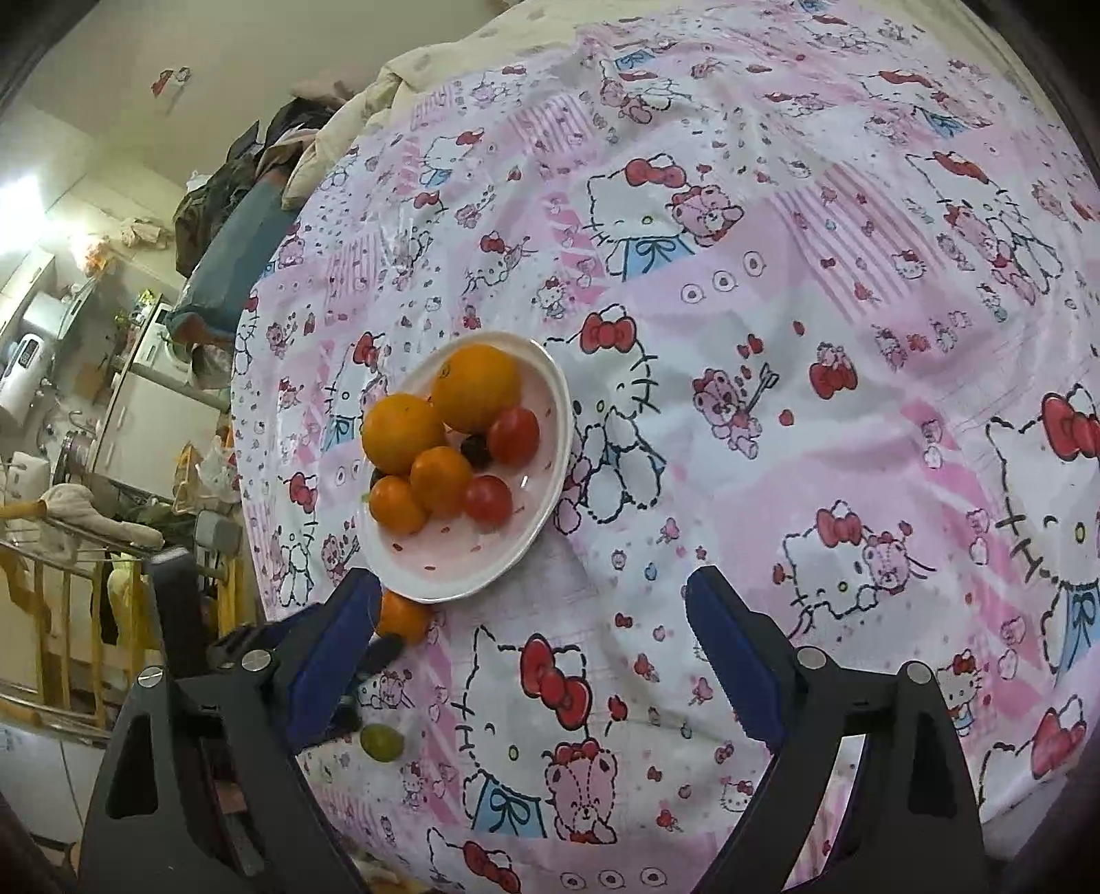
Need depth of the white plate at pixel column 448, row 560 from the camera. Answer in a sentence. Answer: From the lens, the white plate at pixel column 448, row 560 is about 11.0 inches away.
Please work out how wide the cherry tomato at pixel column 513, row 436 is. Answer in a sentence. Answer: In reality, the cherry tomato at pixel column 513, row 436 is 1.3 inches wide.
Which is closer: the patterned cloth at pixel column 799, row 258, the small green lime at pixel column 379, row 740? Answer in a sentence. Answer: Looking at the patterned cloth at pixel column 799, row 258 and the small green lime at pixel column 379, row 740, what sits nearer the lens is the patterned cloth.
